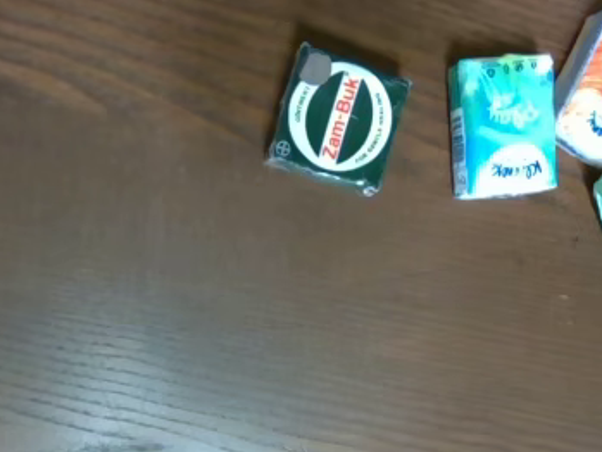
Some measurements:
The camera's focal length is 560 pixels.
gripper opening for the packet at pixel (x=501, y=87) = 5.4 centimeters
